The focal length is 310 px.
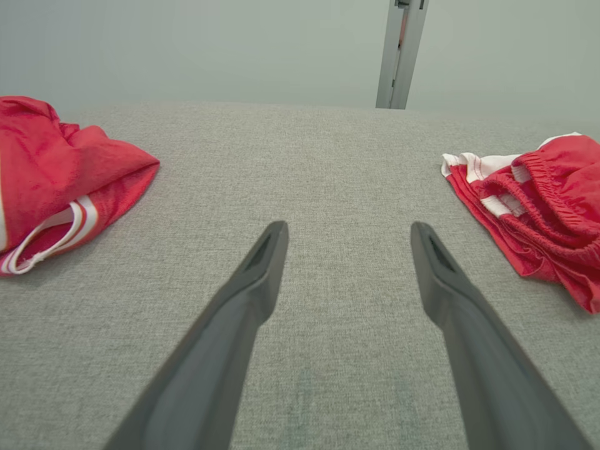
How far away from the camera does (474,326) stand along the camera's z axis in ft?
0.21

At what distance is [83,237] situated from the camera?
0.21 meters

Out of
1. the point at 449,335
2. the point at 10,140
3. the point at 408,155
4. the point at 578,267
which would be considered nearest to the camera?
the point at 449,335

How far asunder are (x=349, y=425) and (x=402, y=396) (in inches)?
1.18

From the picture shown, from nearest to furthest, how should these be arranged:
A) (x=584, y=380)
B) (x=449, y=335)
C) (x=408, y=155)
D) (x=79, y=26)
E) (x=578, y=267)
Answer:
(x=449, y=335) → (x=584, y=380) → (x=578, y=267) → (x=408, y=155) → (x=79, y=26)

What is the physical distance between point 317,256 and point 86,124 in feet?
1.09

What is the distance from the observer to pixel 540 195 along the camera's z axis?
202mm

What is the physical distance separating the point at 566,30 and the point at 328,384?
0.87 metres

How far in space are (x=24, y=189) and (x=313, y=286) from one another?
0.18 meters

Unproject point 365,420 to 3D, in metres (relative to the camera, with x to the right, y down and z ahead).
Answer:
(0.031, 0.093, 0.143)

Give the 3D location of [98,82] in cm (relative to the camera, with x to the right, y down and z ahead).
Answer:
(-41.1, -29.3, 65.7)

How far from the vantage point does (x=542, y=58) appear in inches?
23.94

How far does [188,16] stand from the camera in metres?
0.58

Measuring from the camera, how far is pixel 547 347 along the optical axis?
158mm

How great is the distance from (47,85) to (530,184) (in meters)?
0.86

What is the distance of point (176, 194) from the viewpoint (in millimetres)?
254

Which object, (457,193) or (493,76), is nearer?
(457,193)

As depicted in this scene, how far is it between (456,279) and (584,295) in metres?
0.16

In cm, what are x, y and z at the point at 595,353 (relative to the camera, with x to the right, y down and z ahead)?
(17.1, 7.6, 15.3)

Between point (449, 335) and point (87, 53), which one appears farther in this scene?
point (87, 53)

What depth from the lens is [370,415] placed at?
0.475ft

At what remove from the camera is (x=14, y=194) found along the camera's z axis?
0.623ft

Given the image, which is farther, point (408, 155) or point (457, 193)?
point (408, 155)
